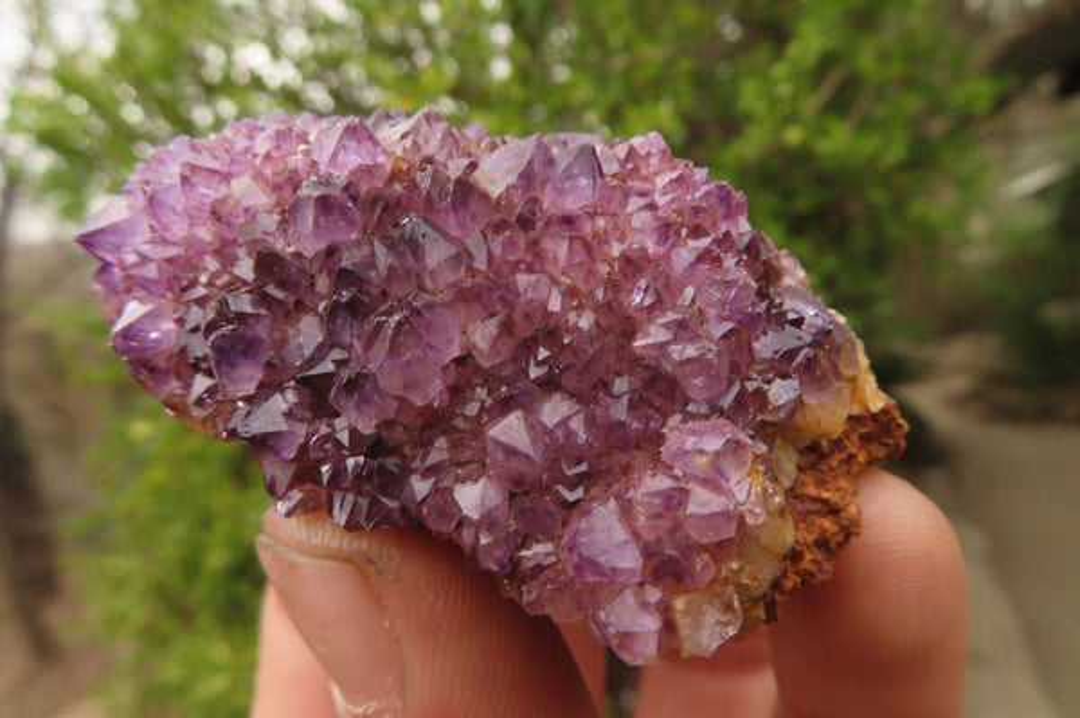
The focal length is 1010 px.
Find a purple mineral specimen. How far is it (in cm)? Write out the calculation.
Pixel: (490, 353)
Edges: (101, 213), (792, 466)
Span in the image = sqrt((792 - 101)^2 + (466 - 213)^2) = 736 px
Actual span ≈ 5.9 cm
Depth = focal length * actual span / span in the image = 1010 * 5.9 / 736 = 8.1 cm
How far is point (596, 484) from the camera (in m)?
0.079
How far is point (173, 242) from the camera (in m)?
0.089
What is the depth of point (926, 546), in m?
0.091
